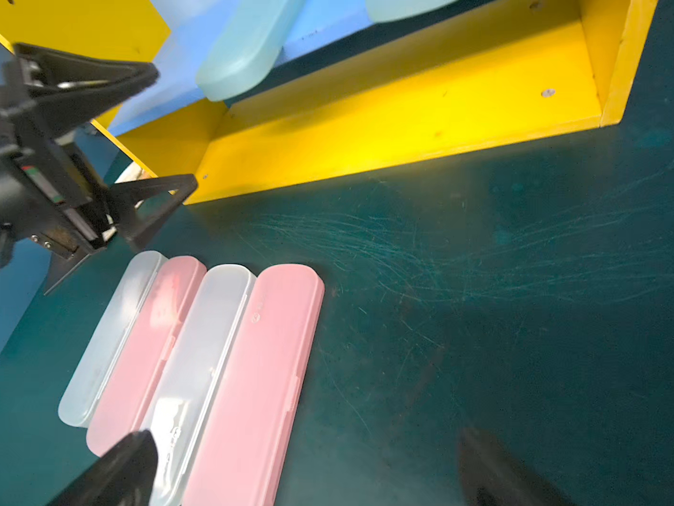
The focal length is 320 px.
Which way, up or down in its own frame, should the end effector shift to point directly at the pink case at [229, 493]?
down

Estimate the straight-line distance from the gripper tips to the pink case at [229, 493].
19.5cm

